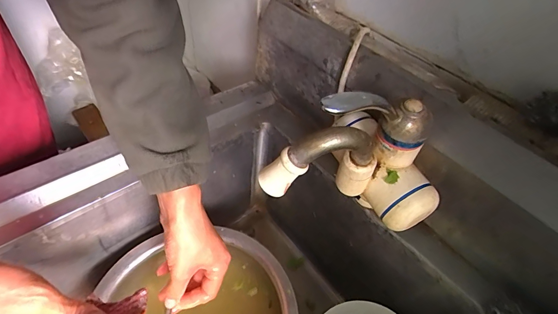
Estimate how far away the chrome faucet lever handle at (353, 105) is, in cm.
27.8
